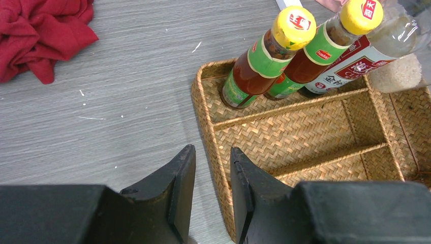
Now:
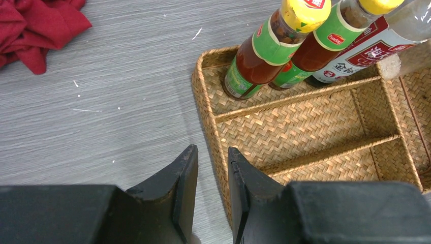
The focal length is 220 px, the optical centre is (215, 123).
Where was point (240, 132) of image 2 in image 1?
[237, 140]
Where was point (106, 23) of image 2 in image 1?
[111, 36]
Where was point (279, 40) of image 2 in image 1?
[272, 56]
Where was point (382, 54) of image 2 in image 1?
[367, 68]
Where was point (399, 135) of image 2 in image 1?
[386, 143]
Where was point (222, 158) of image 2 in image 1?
[220, 164]
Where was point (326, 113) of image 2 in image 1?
[319, 122]
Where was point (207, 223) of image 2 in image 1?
[205, 228]
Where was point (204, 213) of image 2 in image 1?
[202, 217]
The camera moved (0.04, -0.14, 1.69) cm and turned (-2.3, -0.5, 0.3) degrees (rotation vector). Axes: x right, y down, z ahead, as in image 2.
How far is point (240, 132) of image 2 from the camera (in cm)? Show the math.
In image 1: (237, 140)
Lens distortion: small
With the camera's turn undone = (237, 140) rotated by (2.3, 0.5, -0.3) degrees = (239, 131)
Disparity in x = 239 - 240 = -1 px, too small to triangulate
Depth by eye ≈ 32.4 cm
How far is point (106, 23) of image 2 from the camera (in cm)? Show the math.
In image 1: (111, 36)
Lens distortion: small
With the camera's turn undone = (111, 36) rotated by (2.3, 0.5, -0.3) degrees = (111, 27)
Disparity in x = 111 - 106 = 5 px, too small to triangulate
Depth by eye ≈ 31.6 cm
